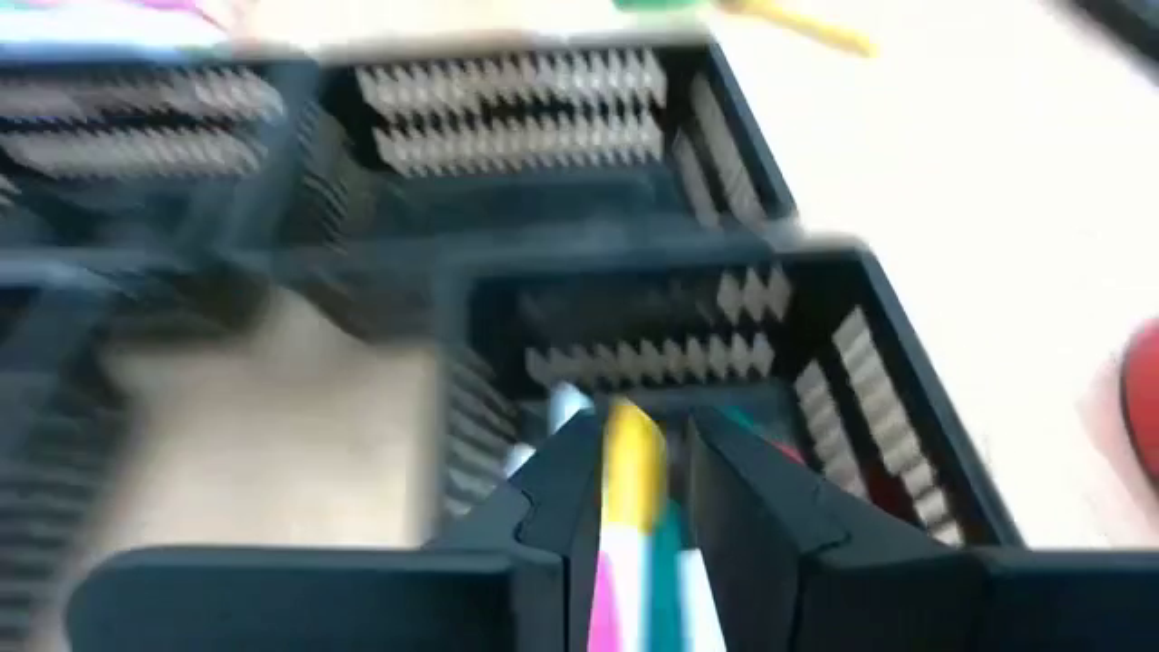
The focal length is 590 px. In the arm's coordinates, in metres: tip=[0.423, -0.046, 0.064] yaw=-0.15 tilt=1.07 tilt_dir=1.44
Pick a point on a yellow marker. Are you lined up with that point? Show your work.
Yellow marker: at (631, 444)
Spot straight below the gripper: (631, 531)
Error right in the picture ≈ 0.001 m
Error up in the picture ≈ 0.024 m
Picture right, in the arm's axes = (cos(yaw), sin(yaw)) = (cos(-0.15), sin(-0.15)) = (0.989, -0.149)
Picture up, in the arm's axes = (-sin(yaw), cos(yaw)) = (0.149, 0.989)
Move = error right × picture right + error up × picture up = 0.001 × (0.989, -0.149) + 0.024 × (0.149, 0.989) = (0.005, 0.024) m
Goal = tip + move = (0.423, -0.046) + (0.005, 0.024) = (0.428, -0.022) m
Distance to move = √(0.005² + 0.024²) = 0.025 m
Lined up (within 0.02 m)? 0.025 ≥ 0.02, so no
